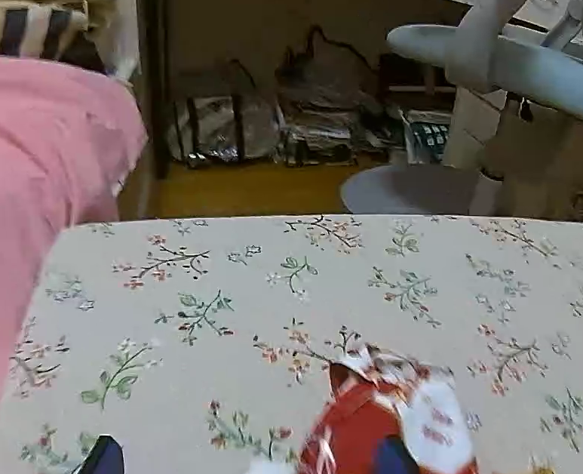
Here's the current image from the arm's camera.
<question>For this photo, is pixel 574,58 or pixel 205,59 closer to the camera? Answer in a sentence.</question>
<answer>When pixel 574,58 and pixel 205,59 are compared by distance to the camera, the closer is pixel 574,58.</answer>
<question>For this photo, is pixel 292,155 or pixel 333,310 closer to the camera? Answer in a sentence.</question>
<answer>When pixel 292,155 and pixel 333,310 are compared by distance to the camera, the closer is pixel 333,310.</answer>
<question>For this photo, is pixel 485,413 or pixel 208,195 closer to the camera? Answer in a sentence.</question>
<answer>When pixel 485,413 and pixel 208,195 are compared by distance to the camera, the closer is pixel 485,413.</answer>
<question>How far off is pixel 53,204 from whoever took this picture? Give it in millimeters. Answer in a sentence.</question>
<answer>From the viewpoint of this photo, pixel 53,204 is 315 mm away.</answer>
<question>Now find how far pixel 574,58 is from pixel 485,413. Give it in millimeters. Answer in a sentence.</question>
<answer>The estimated distance from pixel 574,58 to pixel 485,413 is 555 mm.</answer>
